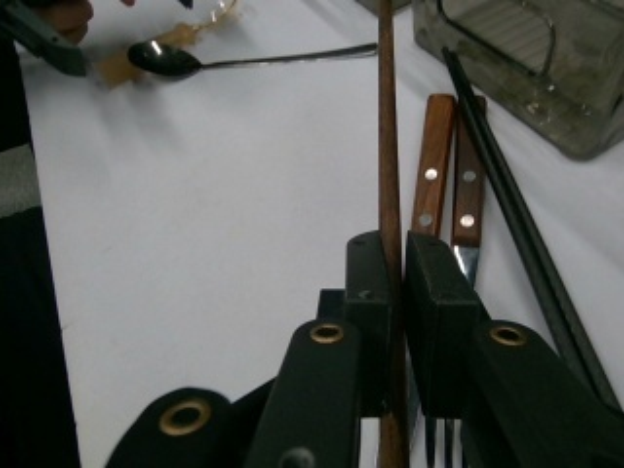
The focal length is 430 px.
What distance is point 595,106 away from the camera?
17.4cm

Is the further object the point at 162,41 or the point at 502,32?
the point at 162,41

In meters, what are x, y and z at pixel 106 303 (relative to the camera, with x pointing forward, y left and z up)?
(0.223, 0.103, -0.035)

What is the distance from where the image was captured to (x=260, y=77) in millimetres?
304

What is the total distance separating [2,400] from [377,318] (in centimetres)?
30.0

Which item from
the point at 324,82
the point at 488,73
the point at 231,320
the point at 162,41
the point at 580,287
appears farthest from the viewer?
the point at 162,41

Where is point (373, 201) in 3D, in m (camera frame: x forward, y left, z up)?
(0.217, -0.032, 0.017)

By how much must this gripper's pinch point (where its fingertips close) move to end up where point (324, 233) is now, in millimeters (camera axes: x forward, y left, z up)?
(102, 12, 7)

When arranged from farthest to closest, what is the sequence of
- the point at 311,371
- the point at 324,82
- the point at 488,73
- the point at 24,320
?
the point at 24,320
the point at 324,82
the point at 488,73
the point at 311,371

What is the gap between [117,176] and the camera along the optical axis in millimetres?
279

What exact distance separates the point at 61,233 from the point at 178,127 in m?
0.10

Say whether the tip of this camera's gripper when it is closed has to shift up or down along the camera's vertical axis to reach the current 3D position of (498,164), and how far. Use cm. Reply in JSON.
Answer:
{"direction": "up", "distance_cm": 3.9}

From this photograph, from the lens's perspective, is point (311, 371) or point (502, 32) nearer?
point (311, 371)

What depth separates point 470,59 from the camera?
234mm

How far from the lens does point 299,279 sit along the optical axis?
202 millimetres

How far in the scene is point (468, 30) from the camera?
0.22 meters

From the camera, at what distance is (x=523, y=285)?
6.79 inches

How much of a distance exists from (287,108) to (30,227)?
0.23 metres

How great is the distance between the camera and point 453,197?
197 mm

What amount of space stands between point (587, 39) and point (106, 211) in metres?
0.26

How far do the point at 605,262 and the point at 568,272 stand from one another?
0.63 inches

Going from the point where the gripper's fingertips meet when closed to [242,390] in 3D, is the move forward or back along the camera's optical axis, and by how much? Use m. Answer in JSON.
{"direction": "forward", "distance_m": 0.067}

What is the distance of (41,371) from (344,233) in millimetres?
220

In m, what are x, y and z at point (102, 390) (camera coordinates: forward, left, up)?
(0.195, 0.092, -0.069)

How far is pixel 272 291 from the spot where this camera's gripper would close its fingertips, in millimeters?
101

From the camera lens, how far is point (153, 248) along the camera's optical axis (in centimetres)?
23.7

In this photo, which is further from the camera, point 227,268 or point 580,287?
point 227,268
